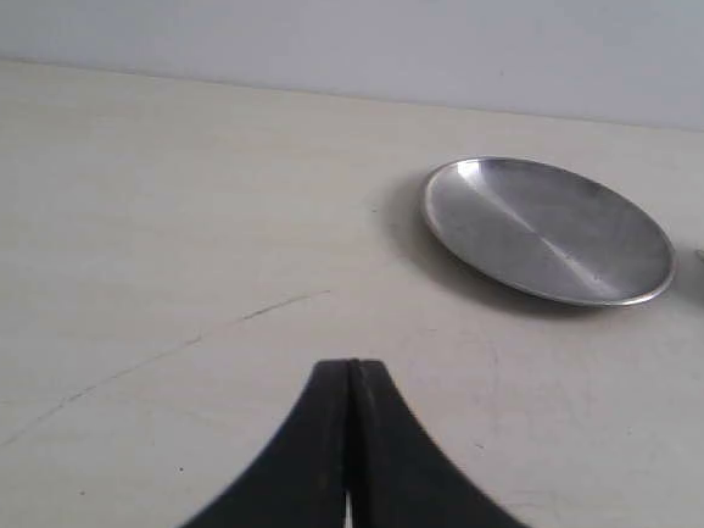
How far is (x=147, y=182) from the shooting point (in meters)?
0.486

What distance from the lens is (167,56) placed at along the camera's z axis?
2.116 feet

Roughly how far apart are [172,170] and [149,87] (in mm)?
178

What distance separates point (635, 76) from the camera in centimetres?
68.3

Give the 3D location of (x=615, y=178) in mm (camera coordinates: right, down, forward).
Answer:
(263, -85, 601)

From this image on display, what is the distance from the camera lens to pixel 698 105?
2.326ft

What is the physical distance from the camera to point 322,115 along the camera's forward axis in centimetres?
63.2

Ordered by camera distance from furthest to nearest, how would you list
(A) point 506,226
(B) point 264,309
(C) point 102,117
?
1. (C) point 102,117
2. (A) point 506,226
3. (B) point 264,309

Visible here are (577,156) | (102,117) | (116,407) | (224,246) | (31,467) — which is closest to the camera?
(31,467)

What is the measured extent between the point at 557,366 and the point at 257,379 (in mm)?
186

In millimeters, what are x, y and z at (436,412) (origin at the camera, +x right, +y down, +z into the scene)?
(47, 83, 338)

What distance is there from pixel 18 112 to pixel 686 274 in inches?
23.33

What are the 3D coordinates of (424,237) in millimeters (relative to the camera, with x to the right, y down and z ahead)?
(57, -21, 474)

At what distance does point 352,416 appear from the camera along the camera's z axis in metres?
0.097

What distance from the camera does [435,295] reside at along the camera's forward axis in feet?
1.374

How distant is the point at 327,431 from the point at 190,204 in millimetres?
405

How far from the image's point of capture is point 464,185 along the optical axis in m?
0.527

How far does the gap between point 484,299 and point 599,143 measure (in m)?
0.345

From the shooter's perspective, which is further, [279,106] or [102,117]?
[279,106]

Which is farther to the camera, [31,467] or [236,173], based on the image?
[236,173]

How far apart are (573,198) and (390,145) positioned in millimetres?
180

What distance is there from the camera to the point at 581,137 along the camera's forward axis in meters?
0.674

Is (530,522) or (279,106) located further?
(279,106)
